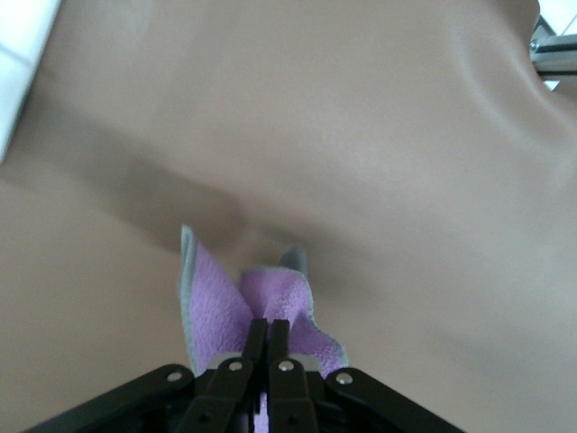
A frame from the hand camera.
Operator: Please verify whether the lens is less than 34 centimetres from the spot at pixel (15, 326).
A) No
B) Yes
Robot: A
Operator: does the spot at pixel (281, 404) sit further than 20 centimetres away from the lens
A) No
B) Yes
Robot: A
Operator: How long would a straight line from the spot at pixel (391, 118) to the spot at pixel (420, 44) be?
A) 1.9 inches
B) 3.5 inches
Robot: B
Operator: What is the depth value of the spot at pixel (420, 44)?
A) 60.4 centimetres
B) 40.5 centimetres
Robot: B
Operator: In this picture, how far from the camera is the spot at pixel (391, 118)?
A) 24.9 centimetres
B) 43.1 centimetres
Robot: B
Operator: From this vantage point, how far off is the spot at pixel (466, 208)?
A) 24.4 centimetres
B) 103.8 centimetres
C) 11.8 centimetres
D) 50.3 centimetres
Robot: D
